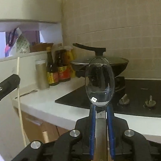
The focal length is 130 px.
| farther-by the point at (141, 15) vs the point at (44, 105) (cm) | 12.4 |
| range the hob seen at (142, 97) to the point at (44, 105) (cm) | 43.2 |
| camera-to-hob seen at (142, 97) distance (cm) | 47.2 |
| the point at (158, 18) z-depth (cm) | 61.9 |
